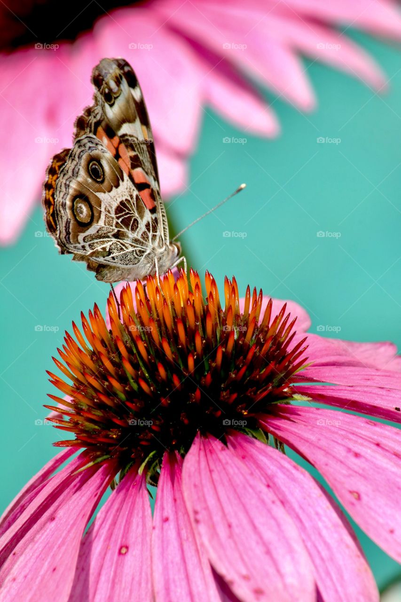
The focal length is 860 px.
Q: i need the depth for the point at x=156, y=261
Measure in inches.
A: 4.7 in
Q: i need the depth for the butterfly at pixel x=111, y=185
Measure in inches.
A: 4.4 in
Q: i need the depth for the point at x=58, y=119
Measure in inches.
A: 4.9 in
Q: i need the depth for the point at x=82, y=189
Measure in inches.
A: 4.4 in
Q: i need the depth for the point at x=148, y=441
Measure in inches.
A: 3.8 in
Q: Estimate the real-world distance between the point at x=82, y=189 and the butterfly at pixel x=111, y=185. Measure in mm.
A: 4 mm
